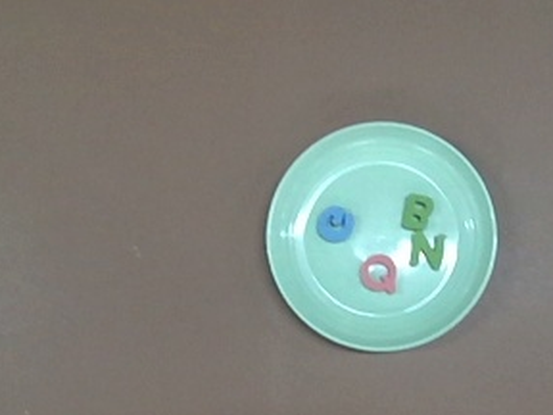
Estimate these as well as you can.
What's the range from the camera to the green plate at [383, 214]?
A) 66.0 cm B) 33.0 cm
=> A
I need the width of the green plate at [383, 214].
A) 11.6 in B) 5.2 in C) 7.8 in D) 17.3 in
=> C
